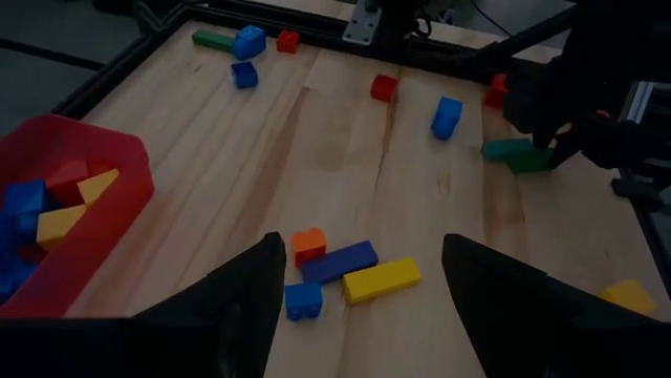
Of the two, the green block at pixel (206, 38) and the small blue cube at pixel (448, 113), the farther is the green block.
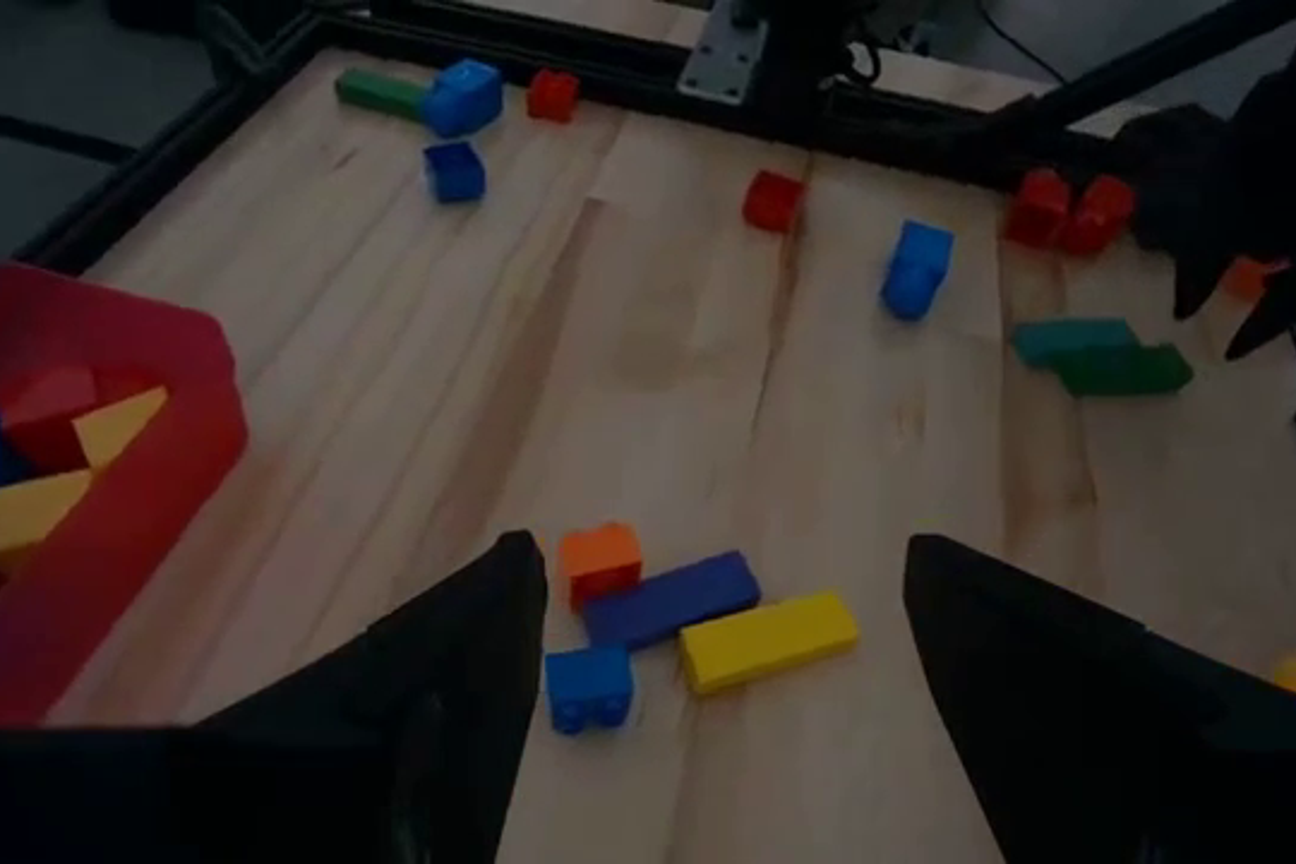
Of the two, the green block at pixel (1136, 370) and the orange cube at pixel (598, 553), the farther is the green block.
